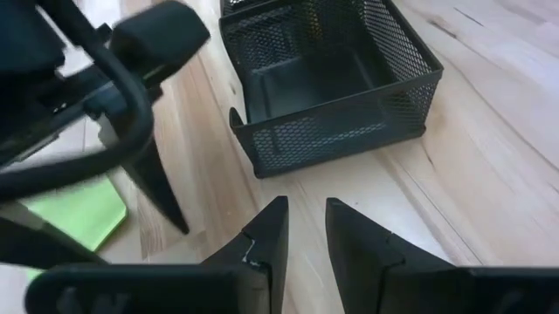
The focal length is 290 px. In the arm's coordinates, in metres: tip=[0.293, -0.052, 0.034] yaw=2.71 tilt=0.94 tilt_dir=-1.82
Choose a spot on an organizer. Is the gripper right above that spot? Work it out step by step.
Organizer: at (338, 69)
Spot straight below the gripper: (323, 244)
Offset right in the picture ~ 0.021 m
Offset up in the picture ~ 0.130 m
Picture right, in the arm's axes = (cos(yaw), sin(yaw)) = (cos(2.71), sin(2.71)) = (-0.908, 0.418)
Picture up, in the arm's axes = (-sin(yaw), cos(yaw)) = (-0.418, -0.908)
Move = offset right * picture right + offset up * picture up = 0.021 * (-0.908, 0.418) + 0.130 * (-0.418, -0.908) = (-0.073, -0.109) m
Target = tip + move = (0.293, -0.052) + (-0.073, -0.109) = (0.220, -0.161) m
Length of the move = sqrt((-0.073)**2 + (-0.109)**2) = 0.131 m
Lined up (within 0.02 m)? 0.131 >= 0.02, so no
